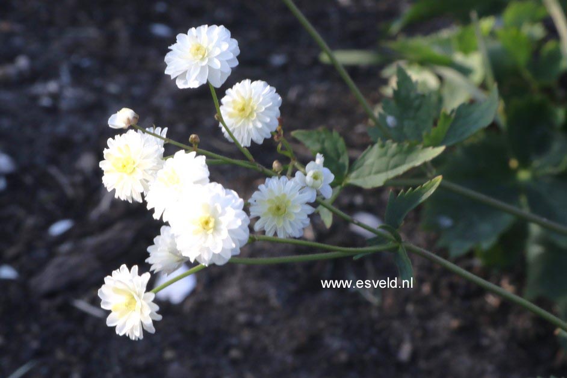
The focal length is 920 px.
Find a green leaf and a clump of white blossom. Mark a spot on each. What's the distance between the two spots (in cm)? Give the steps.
Green leaf: pixel (464, 210), depth ≈ 33.6 cm
Clump of white blossom: pixel (189, 184), depth ≈ 19.4 cm
Difference in the image plane ≈ 8.7 cm
Depth difference = 33.6 − 19.4 = 14.2 cm
Total distance = √(difference in the image plane² + depth difference²) = √(8.7² + 14.2²) = 16.7 cm
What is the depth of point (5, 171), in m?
0.359
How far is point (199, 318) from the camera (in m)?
0.318
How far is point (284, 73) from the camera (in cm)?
43.0
